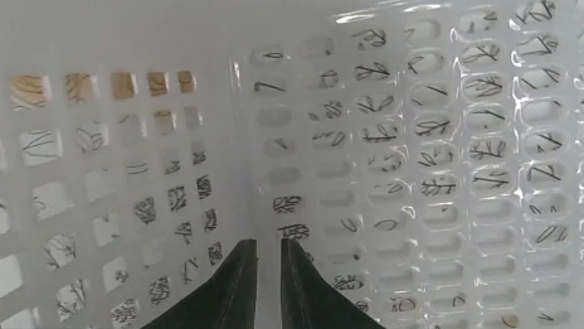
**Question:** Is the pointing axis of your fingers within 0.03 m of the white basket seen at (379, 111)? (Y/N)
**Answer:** N.

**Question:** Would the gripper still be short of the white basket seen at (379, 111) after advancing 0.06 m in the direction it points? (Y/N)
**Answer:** N.

